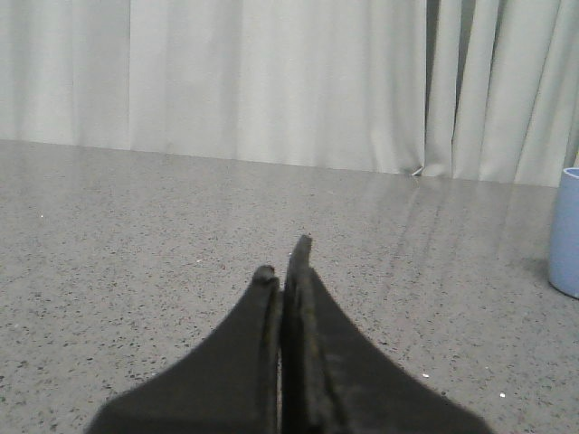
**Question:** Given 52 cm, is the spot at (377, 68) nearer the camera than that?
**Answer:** No.

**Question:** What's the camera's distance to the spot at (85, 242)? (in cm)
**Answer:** That's 40.4 cm.

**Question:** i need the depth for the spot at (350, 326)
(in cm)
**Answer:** Looks like 8.3 cm.

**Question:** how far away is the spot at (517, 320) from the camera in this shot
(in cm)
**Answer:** I'd say 34.6 cm.

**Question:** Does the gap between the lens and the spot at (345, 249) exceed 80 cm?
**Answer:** No.

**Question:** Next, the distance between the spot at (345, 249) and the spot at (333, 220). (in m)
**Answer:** That's roughly 0.087 m.

